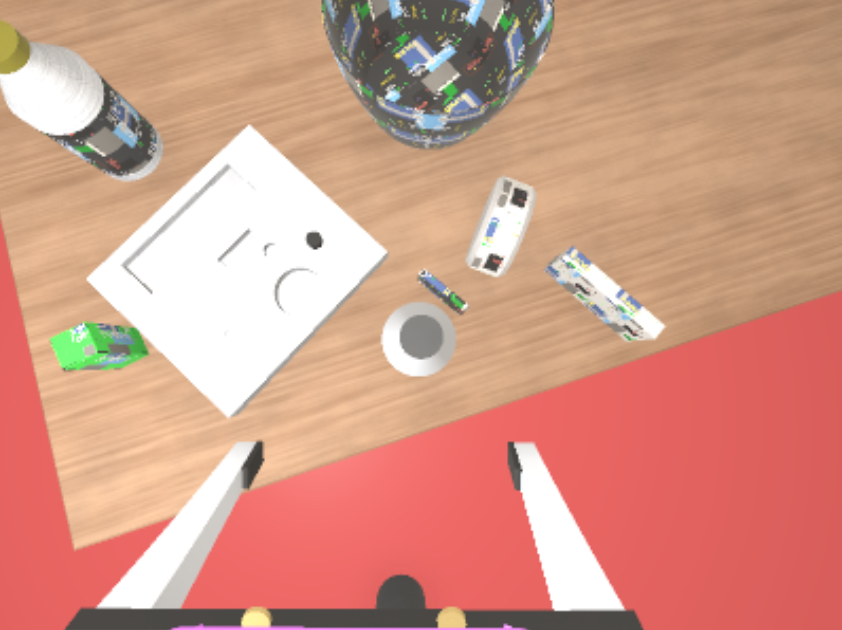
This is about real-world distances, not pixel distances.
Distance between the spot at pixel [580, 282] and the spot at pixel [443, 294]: 0.120 m
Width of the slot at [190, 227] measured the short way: 0.037 m
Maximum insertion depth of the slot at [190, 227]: 0.012 m
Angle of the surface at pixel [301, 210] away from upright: 90°
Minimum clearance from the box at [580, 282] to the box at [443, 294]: 0.085 m
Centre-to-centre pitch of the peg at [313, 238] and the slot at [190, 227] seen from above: 0.110 m
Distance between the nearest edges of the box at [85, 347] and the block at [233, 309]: 0.007 m
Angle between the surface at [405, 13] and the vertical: 14°
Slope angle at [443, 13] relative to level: 76°
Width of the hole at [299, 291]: 0.044 m
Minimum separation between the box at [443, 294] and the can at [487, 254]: 0.026 m
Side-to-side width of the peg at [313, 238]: 0.014 m
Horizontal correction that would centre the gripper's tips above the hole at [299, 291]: 0.120 m
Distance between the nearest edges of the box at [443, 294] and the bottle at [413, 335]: 0.018 m
